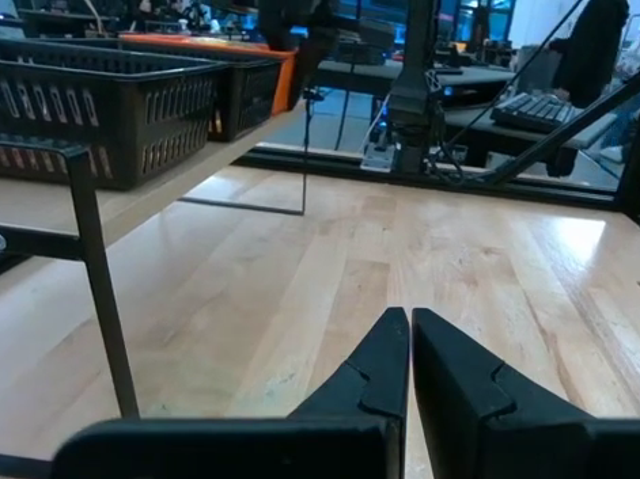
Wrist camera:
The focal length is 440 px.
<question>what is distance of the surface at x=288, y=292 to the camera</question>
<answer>Roughly 428 mm.</answer>
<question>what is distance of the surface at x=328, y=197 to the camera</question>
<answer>Roughly 671 mm.</answer>
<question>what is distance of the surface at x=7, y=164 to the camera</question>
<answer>Roughly 219 mm.</answer>
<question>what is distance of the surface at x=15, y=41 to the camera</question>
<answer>Roughly 299 mm.</answer>
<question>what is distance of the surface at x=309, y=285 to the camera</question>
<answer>Roughly 440 mm.</answer>
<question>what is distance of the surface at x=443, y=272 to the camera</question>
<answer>Roughly 475 mm.</answer>
